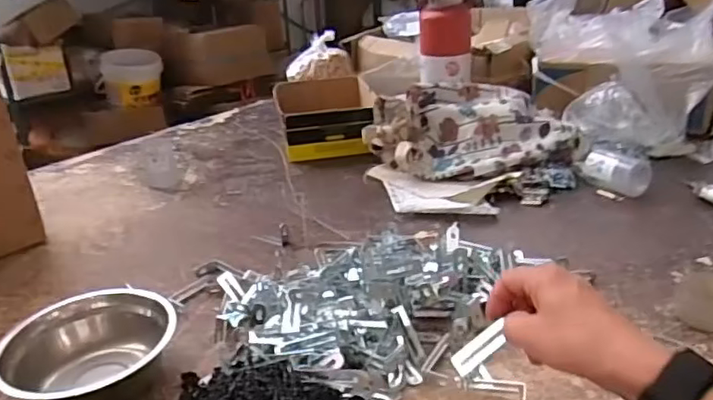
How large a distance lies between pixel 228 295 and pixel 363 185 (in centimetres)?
36.2

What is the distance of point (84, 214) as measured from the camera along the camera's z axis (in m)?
0.91

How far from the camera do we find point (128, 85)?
2.35 m

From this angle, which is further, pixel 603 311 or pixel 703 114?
pixel 703 114

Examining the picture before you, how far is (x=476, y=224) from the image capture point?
0.81 meters

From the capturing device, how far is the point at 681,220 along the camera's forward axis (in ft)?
2.58

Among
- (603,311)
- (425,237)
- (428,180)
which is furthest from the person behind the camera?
(428,180)

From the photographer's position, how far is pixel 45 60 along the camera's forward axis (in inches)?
88.89

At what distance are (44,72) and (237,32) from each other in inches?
29.54

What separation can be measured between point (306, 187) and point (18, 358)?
1.692 ft

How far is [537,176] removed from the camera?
901 mm

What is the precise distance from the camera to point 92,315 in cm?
55.5

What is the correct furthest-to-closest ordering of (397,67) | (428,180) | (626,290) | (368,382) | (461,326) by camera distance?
(397,67) → (428,180) → (626,290) → (461,326) → (368,382)

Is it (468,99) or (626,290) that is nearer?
(626,290)

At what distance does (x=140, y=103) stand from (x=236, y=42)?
0.46 meters

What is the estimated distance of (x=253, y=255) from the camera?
77.1 centimetres

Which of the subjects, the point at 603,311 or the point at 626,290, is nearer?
the point at 603,311

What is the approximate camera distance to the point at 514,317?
419mm

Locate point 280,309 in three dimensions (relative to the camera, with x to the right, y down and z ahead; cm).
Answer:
(-7.3, 10.5, 56.7)

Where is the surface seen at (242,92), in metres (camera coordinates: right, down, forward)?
(-0.480, -0.451, 2.484)

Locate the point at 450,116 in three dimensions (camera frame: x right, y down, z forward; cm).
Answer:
(15.5, -13.7, 96.7)

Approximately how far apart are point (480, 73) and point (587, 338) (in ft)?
2.78

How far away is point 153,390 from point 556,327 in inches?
14.50
